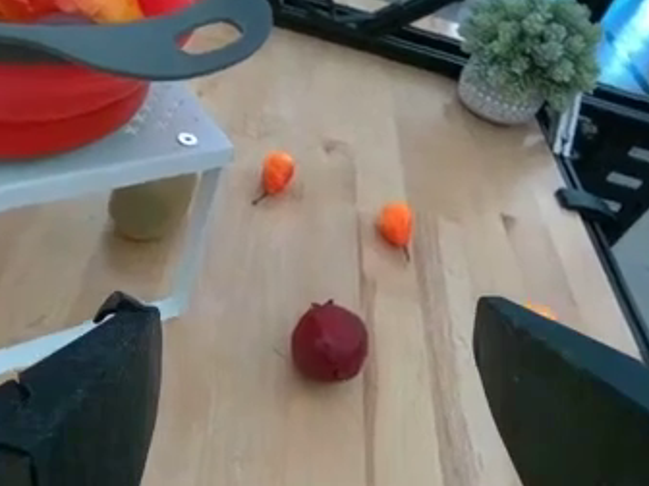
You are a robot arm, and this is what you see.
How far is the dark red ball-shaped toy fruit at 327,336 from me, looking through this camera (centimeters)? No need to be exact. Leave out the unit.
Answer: 37
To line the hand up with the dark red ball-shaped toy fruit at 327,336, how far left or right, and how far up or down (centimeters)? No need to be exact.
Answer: right 3 and down 14
